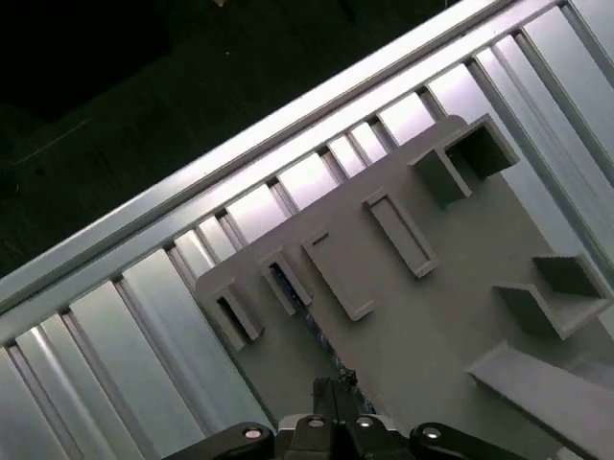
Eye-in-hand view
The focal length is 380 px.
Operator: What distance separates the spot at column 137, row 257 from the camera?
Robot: From the viewpoint of this photo, the spot at column 137, row 257 is 9.7 inches away.
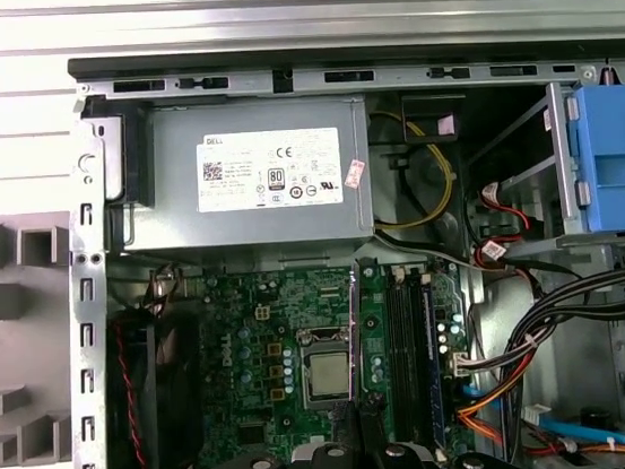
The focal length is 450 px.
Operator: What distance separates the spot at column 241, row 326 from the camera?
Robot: From the viewpoint of this photo, the spot at column 241, row 326 is 14.8 inches away.
